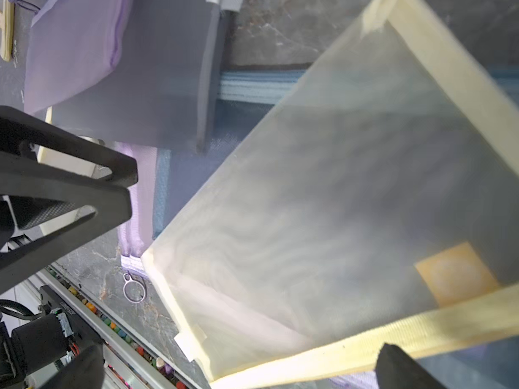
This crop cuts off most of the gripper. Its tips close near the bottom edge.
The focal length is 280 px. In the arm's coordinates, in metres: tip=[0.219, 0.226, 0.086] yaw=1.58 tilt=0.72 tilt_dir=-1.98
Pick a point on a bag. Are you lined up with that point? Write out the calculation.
Bag: at (396, 216)
Going straight down, the gripper lands at: (324, 284)
Offset right in the picture ~ 0.029 m
Offset up in the picture ~ 0.039 m
Picture right, in the arm's axes = (cos(yaw), sin(yaw)) = (cos(1.58), sin(1.58)) = (-0.009, 1.000)
Picture up, in the arm's axes = (-sin(yaw), cos(yaw)) = (-1.000, -0.009)
Move = offset right * picture right + offset up * picture up = 0.029 * (-0.009, 1.000) + 0.039 * (-1.000, -0.009) = (-0.039, 0.029) m
Target = tip + move = (0.219, 0.226) + (-0.039, 0.029) = (0.180, 0.255) m
Distance to move = sqrt((-0.039)**2 + 0.029**2) = 0.049 m
Lined up (within 0.02 m)? 0.049 >= 0.02, so no
